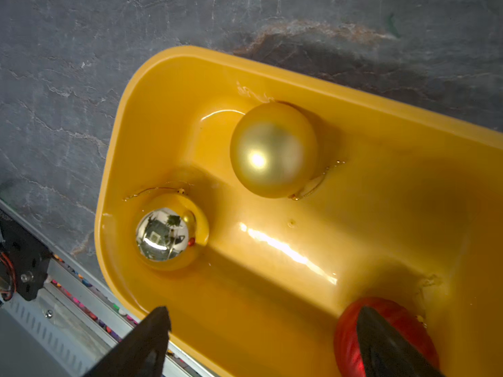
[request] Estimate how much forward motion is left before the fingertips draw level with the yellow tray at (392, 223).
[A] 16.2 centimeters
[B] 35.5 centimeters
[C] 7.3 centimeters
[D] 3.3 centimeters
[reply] C
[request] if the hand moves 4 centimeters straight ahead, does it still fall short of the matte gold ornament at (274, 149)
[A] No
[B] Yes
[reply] B
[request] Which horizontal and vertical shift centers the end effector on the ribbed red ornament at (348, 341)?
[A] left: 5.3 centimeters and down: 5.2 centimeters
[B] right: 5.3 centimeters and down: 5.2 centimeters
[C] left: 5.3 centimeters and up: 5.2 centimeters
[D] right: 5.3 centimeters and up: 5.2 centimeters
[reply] B
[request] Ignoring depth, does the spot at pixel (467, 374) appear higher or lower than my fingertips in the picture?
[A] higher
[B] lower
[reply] B
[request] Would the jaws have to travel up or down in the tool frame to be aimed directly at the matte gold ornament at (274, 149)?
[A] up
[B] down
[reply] A
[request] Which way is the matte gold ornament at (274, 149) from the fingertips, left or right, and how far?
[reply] Right: 0.7 centimeters
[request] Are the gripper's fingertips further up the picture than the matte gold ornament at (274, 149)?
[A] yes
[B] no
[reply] B
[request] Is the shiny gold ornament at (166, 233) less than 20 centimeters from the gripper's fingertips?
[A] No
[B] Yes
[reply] B
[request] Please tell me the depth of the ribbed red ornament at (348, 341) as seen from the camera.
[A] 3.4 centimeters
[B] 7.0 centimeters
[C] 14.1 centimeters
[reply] C
